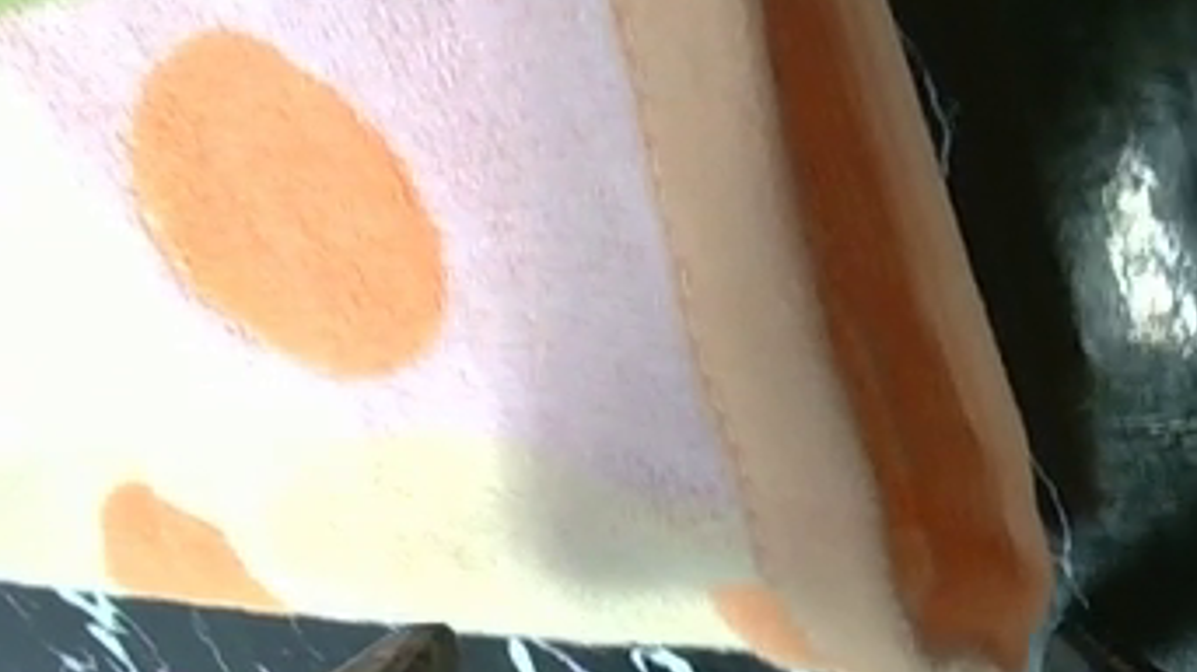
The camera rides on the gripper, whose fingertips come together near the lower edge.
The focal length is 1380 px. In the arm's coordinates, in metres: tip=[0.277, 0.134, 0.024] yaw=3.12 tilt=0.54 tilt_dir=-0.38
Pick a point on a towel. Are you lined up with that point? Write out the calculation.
Towel: at (278, 113)
Where the gripper would land: (757, 644)
Error right in the image ≈ -0.061 m
Error up in the image ≈ 0.048 m
Image right, in the arm's axes = (cos(yaw), sin(yaw)) = (cos(3.12), sin(3.12)) = (-1.000, 0.022)
Image up, in the arm's axes = (-sin(yaw), cos(yaw)) = (-0.022, -1.000)
Move = error right × image right + error up × image up = -0.061 × (-1.000, 0.022) + 0.048 × (-0.022, -1.000) = (0.060, -0.049) m
New position = tip + move = (0.277, 0.134) + (0.060, -0.049) = (0.337, 0.085) m
Distance to move = √(0.060² + (-0.049)²) = 0.077 m
Lined up (within 0.02 m)? 0.077 ≥ 0.02, so no
